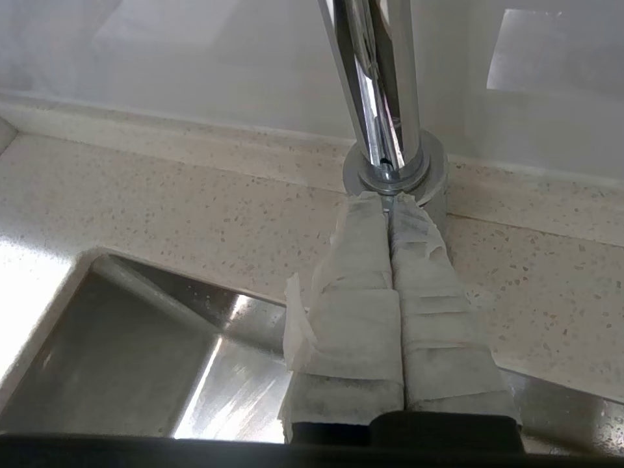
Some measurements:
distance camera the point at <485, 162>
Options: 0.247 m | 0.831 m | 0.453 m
0.247 m
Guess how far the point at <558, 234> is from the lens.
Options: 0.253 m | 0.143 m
0.253 m
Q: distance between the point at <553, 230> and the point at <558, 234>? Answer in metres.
0.005 m.
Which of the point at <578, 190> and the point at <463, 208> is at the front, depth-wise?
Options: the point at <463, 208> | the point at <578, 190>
the point at <578, 190>
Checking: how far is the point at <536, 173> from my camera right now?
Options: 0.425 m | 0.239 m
0.239 m
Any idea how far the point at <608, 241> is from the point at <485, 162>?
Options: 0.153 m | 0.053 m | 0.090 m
0.090 m
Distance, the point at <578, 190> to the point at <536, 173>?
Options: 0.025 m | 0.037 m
0.025 m
